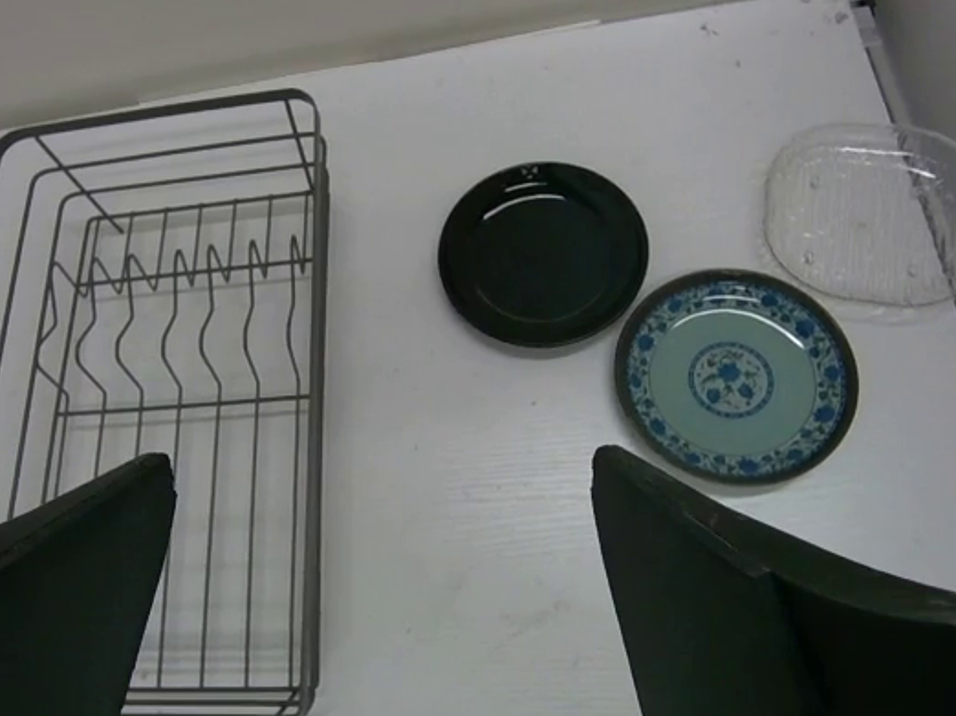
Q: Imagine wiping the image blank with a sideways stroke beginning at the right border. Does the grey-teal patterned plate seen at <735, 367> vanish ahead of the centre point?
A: yes
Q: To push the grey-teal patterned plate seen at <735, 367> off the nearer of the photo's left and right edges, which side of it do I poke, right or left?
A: left
